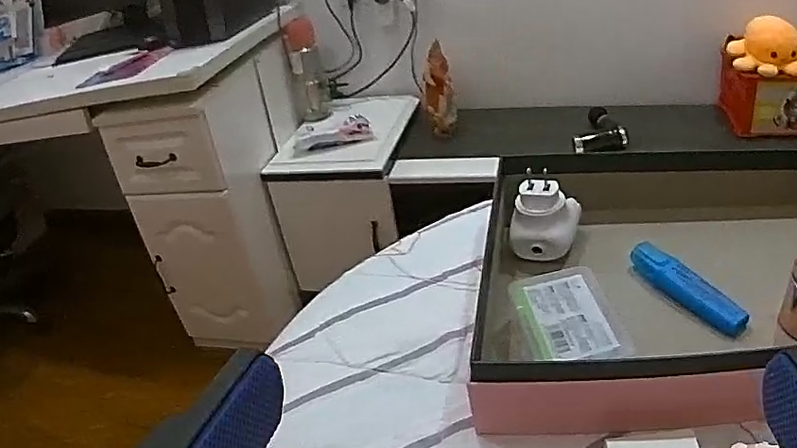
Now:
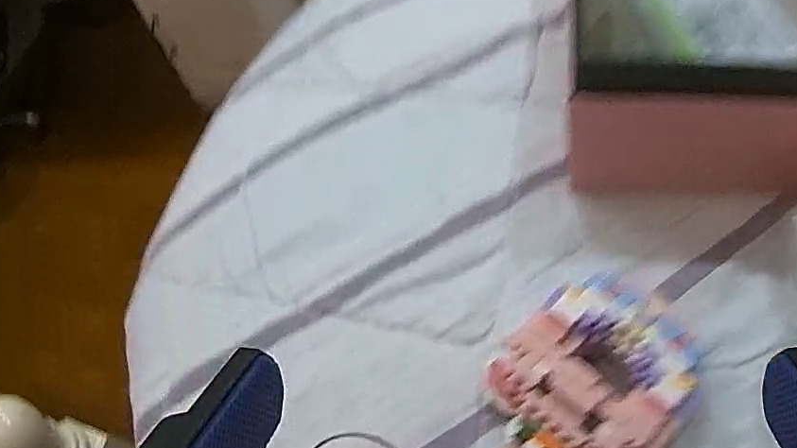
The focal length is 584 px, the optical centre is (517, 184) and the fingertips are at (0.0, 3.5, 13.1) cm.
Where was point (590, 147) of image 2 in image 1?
[482, 411]
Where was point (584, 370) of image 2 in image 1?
out of view
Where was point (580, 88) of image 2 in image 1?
[473, 379]
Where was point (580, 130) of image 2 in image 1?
[475, 401]
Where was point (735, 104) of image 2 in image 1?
[562, 384]
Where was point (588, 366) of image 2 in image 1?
out of view
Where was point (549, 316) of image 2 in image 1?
out of view
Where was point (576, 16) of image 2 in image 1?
[476, 336]
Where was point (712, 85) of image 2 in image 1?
[555, 374]
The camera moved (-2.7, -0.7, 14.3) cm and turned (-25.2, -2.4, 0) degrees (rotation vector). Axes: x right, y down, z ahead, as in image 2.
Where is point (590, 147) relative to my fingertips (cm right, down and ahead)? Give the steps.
Same point in image 1: (482, 411)
Lens distortion: small
Corrected for the turn = (482, 411) rotated by (25.2, 2.4, 0) degrees = (508, 143)
Disparity in x = 508 - 590 = -82 px
Pixels from centre = 508 - 517 = -9 px
Depth = (focal length * move right - pixels from centre * move ahead) / disparity = (584 * (-2.7) - (-9) * 14.3) / (-82) = (-1576.8 - (-128.7)) / (-82) = -1448.1 / (-82) = 17.7 cm
Right of the camera = (x - centre x) * depth / focal length = (590 - 517) * 17.7 / 584 = 2.2 cm
Down from the camera = (y - centre y) * depth / focal length = (147 - 184) * 17.7 / 584 = -1.1 cm
Offset = (right, down, depth) - fingertips = (2.2, -1.1, 17.7) - (0.0, 3.5, 13.1) = (2.2, -4.6, 4.6) cm
Between the fingers? no
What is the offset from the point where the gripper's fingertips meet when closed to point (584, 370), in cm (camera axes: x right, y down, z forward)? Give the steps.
Same point in image 1: out of view, so can't triangulate
Estimated depth ≈ 14.2 cm
Right of the camera ≈ 1.7 cm
Down from the camera ≈ 4.7 cm
Offset = (right, down, depth) - fingertips = (1.7, 4.7, 14.2) - (0.0, 3.5, 13.1) = (1.7, 1.2, 1.1) cm
Between the fingers? maybe
